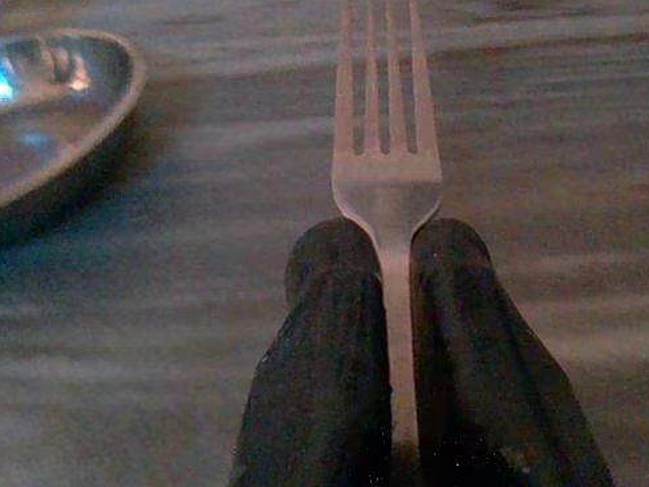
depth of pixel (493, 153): 16.7 centimetres
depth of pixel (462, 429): 6.2 centimetres
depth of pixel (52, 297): 15.0 centimetres
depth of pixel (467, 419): 6.1 centimetres
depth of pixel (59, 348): 13.7 centimetres
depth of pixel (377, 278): 7.9 centimetres
